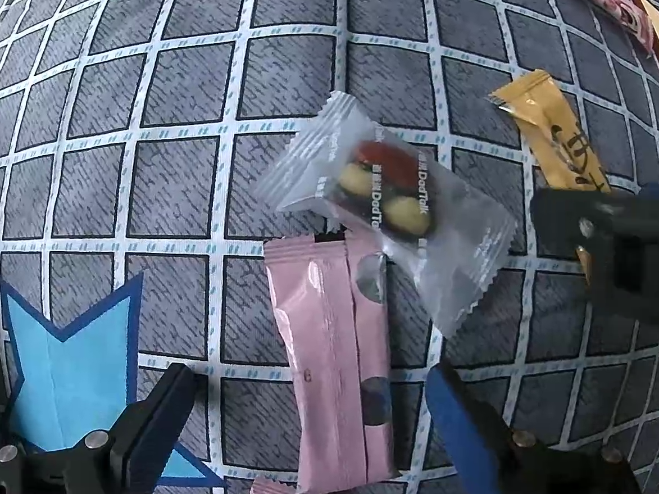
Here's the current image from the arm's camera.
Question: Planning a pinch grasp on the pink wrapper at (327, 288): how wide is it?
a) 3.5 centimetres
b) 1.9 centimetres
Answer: a) 3.5 centimetres

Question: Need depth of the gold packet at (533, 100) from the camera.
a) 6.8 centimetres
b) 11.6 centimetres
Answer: b) 11.6 centimetres

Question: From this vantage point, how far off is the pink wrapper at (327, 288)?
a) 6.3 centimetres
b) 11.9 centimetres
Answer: b) 11.9 centimetres

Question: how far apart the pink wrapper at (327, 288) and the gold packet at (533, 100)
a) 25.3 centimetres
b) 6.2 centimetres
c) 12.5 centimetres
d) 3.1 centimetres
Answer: c) 12.5 centimetres

